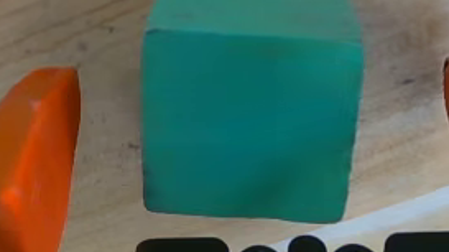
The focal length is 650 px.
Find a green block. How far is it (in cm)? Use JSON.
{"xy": [249, 91], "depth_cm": 11.9}
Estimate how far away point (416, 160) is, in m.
0.170
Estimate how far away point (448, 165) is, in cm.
17.1
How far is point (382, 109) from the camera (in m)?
0.165
